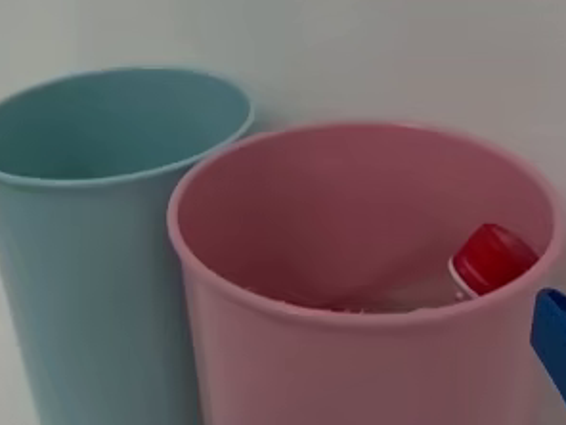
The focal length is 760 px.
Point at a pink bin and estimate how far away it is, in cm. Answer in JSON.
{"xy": [370, 410], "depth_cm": 26.5}
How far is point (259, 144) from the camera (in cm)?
38.1
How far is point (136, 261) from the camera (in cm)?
36.9
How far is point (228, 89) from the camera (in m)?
0.460
